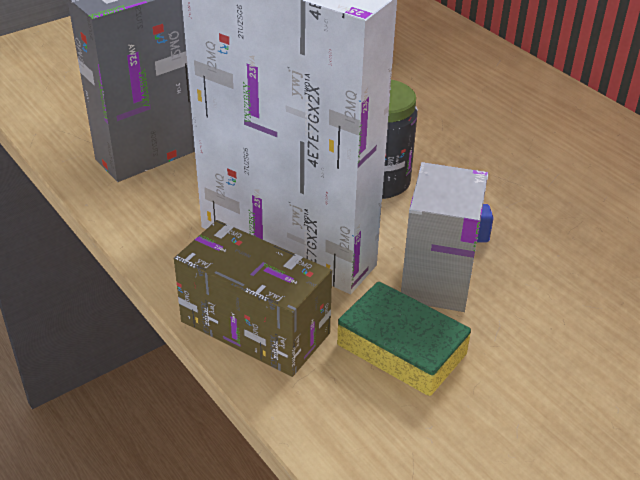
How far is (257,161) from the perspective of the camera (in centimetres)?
90.6

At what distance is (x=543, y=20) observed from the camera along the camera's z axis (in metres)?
1.27

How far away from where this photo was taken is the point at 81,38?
3.232 feet

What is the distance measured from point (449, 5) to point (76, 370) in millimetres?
983

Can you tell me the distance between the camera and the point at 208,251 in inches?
33.84

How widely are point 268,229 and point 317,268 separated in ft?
0.42

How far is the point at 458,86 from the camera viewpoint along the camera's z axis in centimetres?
124.8

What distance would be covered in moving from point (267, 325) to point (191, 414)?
100.4cm

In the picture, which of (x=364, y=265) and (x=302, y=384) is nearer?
(x=302, y=384)

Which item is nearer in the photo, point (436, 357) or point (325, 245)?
point (436, 357)

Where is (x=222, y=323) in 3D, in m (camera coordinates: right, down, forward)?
(-0.091, 0.078, 0.870)

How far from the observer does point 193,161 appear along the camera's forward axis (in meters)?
1.11

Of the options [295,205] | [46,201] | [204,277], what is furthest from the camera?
[46,201]

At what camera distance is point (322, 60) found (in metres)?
0.79

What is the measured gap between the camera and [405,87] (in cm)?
101.7

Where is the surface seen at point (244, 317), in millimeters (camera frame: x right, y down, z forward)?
(-69, 70, 845)

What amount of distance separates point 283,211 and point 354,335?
5.91 inches
